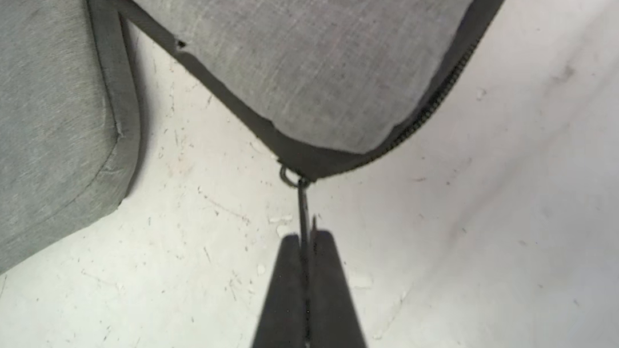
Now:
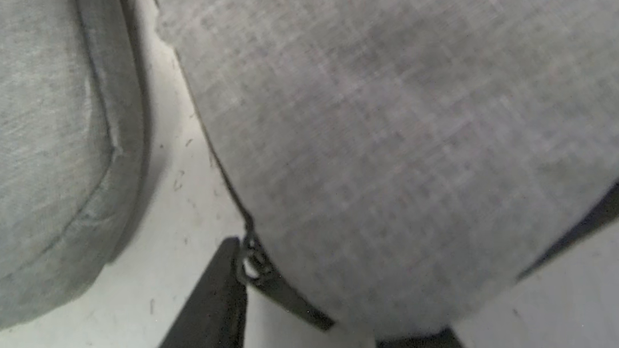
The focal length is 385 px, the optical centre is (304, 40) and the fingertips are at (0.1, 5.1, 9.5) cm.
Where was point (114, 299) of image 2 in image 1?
[131, 217]
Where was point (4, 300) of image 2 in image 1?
[74, 213]
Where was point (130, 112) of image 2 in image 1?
[129, 114]
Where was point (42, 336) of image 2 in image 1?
[98, 239]
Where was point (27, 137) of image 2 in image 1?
[76, 130]
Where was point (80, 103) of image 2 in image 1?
[100, 110]
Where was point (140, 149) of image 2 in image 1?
[134, 134]
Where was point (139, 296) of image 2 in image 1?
[143, 216]
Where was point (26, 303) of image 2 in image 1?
[83, 214]
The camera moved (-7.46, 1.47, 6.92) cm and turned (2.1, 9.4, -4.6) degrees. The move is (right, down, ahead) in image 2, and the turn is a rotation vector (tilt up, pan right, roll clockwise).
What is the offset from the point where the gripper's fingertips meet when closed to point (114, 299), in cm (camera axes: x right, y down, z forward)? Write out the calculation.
Same point in image 1: (131, 217)
Lens distortion: small
Without the rotation = (131, 217) rotated by (-2.1, -9.4, 4.6) degrees = (27, 234)
Disparity in x = 27 - 114 = -87 px
Pixels from centre = 27 - 304 = -277 px
Depth = (focal length * move right - pixels from centre * move ahead) / disparity = (385 * (-7.46) - (-277) * 6.92) / (-87) = (-2872.1 - (-1916.84)) / (-87) = -955.26 / (-87) = 11.0 cm
Right of the camera ~ -5.4 cm
Down from the camera ~ 7.0 cm
Offset = (right, down, depth) - fingertips = (-5.4, 7.0, 11.0) - (0.1, 5.1, 9.5) = (-5.5, 1.9, 1.5) cm
If I closed now, would that point be between the fingertips? no
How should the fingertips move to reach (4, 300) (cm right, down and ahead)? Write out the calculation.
Same point in image 1: (74, 213)
Lens distortion: small, but non-square pixels can throw off triangulation
Depth by eye ~ 9.0 cm
Right of the camera ~ -7.0 cm
Down from the camera ~ 5.7 cm
Offset = (right, down, depth) - fingertips = (-7.0, 5.7, 9.0) - (0.1, 5.1, 9.5) = (-7.1, 0.6, -0.5) cm
If I closed now, would that point be between the fingertips? no
